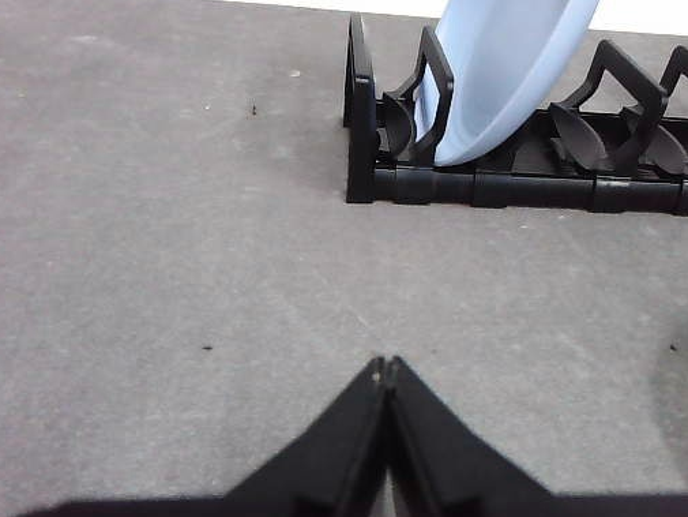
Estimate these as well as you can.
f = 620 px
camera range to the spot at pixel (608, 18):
71.8 cm.
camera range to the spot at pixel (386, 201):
38.4 cm.
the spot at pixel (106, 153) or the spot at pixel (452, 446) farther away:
The spot at pixel (106, 153).
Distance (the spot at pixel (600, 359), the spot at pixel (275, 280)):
16.2 cm.
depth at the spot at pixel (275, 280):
31.7 cm.
